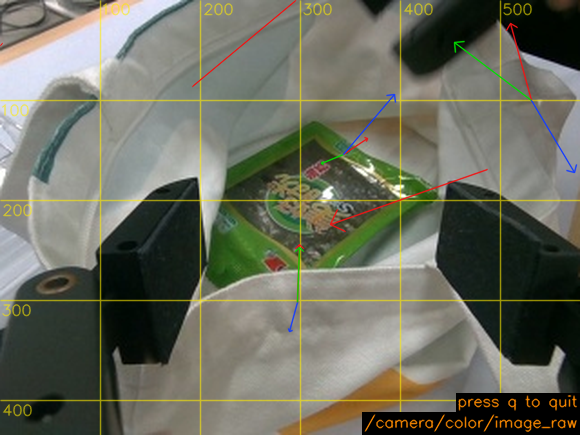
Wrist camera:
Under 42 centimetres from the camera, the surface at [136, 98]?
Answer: yes
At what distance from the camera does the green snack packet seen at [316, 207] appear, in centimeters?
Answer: about 26.2 centimetres
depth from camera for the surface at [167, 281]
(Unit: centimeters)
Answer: about 8.5 centimetres
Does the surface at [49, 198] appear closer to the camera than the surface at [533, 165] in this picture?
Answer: yes
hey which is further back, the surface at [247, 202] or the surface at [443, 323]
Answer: the surface at [247, 202]
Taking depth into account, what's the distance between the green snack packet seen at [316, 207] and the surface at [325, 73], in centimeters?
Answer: about 10.7 centimetres
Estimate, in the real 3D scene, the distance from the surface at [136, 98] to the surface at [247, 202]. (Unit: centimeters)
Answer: about 10.3 centimetres
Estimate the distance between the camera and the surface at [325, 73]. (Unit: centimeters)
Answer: about 29.4 centimetres
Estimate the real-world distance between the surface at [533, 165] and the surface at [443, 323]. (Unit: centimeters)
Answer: about 12.1 centimetres
